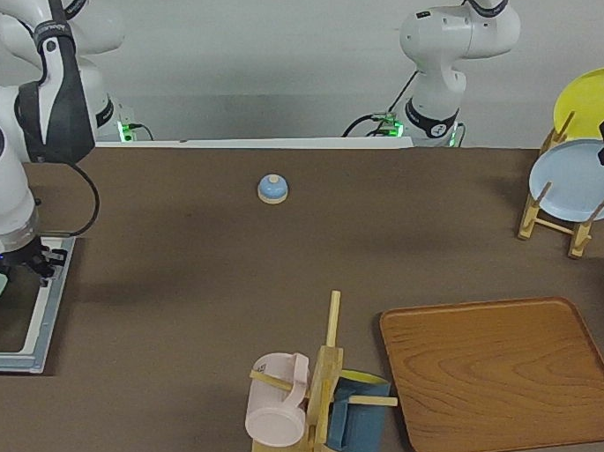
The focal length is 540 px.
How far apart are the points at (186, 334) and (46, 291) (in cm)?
26.3
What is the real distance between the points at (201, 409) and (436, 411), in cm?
38.5
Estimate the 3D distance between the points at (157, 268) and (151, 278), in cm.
2.5
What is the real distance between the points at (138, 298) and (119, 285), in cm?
4.7
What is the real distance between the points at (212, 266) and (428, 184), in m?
0.507
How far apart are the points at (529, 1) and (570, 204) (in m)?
0.874
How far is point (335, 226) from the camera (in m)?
1.118
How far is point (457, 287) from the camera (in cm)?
103.0
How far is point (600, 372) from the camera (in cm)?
93.4
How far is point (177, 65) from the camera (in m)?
1.771
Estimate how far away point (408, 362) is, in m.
0.933
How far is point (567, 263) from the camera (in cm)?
107.1
